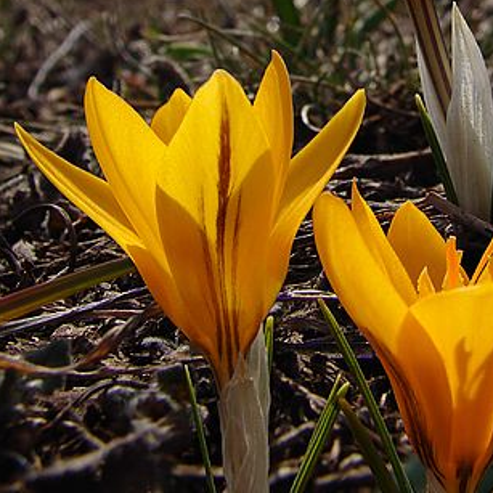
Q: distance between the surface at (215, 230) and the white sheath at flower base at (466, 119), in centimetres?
Approximately 5.2 centimeters.
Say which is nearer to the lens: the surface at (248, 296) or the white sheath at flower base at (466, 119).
The surface at (248, 296) is nearer the lens.
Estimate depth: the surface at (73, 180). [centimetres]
17.0 centimeters.
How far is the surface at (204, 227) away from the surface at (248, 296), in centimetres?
0.8 centimeters
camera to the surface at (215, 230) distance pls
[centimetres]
The surface at (215, 230) sits about 16.0 centimeters away.
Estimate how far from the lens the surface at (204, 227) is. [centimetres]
Maybe 15.9 centimeters.
